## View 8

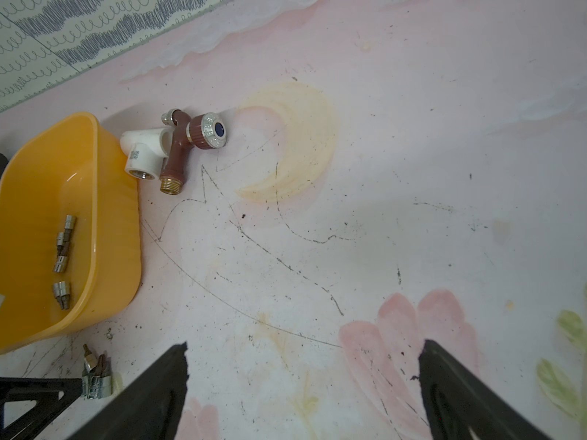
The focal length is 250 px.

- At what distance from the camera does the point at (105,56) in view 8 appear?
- Somewhere near 478 mm.
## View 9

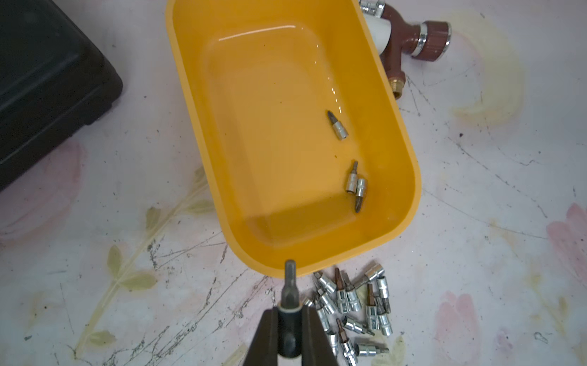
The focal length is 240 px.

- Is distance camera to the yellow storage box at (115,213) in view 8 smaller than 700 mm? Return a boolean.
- True
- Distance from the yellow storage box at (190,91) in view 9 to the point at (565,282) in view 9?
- That's roughly 443 mm.
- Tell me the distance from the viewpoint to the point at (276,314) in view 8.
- Estimated at 237 mm.
